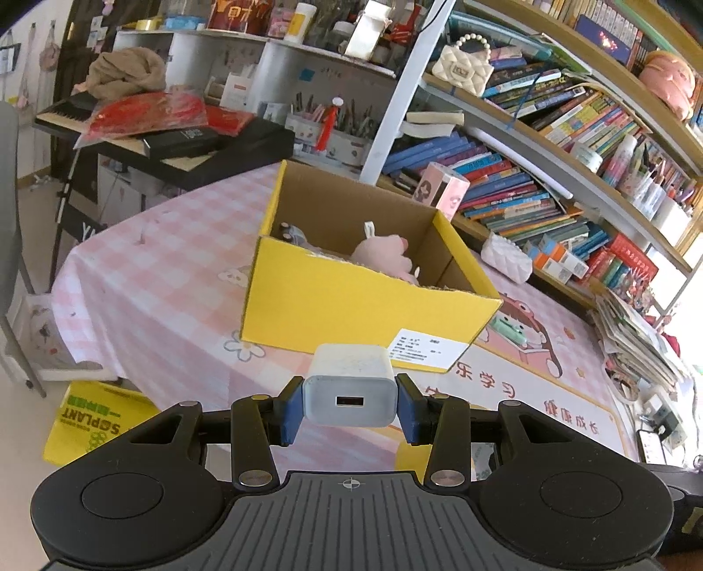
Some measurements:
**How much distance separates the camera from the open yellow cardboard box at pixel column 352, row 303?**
11.1 inches

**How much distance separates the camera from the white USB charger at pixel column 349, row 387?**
5.0 inches

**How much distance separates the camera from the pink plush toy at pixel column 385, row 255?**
15.4 inches

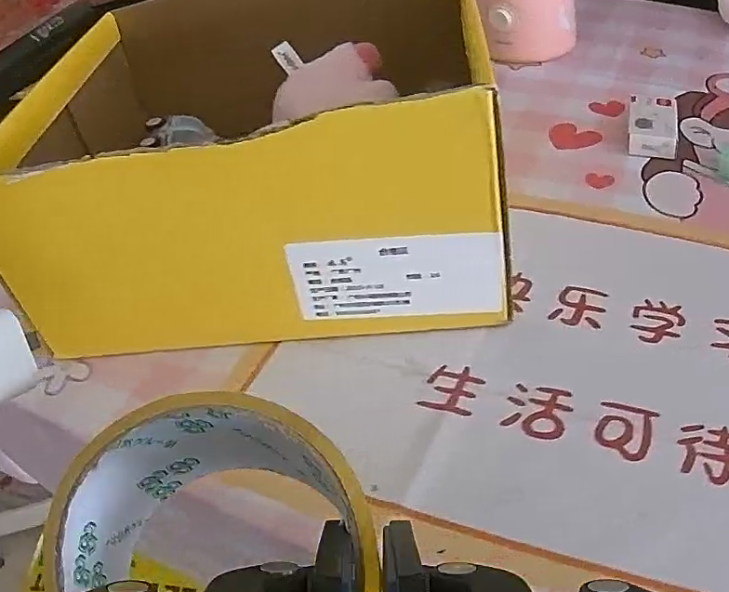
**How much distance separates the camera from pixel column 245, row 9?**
16.4 inches

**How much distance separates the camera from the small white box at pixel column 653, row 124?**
15.1 inches

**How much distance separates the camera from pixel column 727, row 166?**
14.0 inches

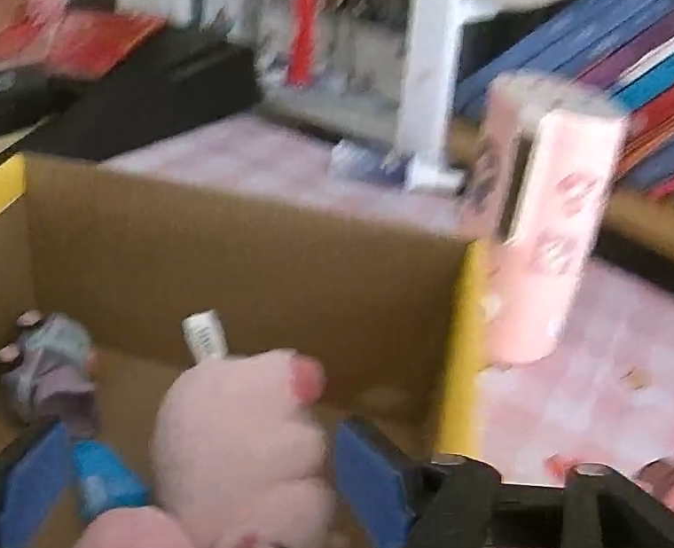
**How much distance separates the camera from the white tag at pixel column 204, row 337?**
10.7 inches

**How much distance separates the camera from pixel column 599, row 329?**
17.9 inches

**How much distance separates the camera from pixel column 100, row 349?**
14.2 inches

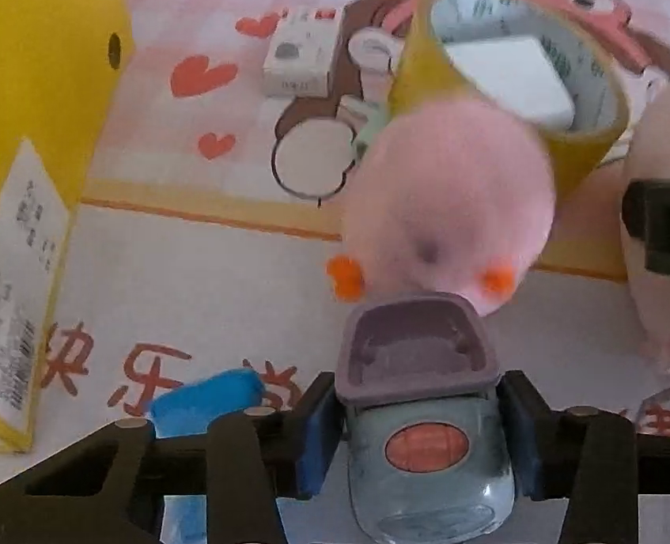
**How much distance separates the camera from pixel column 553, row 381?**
7.0 inches

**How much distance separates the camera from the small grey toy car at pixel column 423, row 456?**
4.4 inches

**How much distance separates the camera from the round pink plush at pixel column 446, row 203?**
5.1 inches

